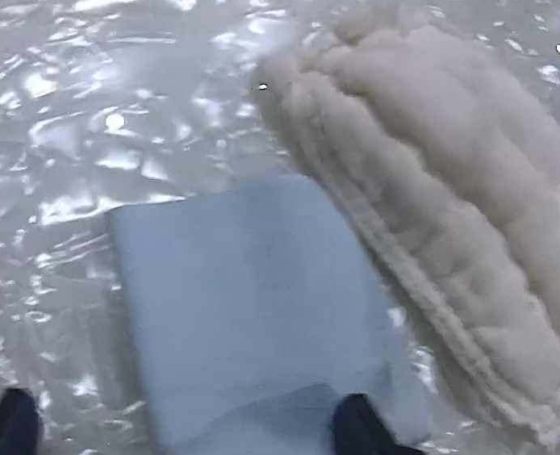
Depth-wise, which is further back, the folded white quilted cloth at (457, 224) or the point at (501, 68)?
The point at (501, 68)
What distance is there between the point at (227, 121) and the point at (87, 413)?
9.9 centimetres
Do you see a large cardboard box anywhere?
No
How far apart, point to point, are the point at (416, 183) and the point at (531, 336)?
5.6 centimetres
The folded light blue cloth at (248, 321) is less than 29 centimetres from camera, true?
Yes
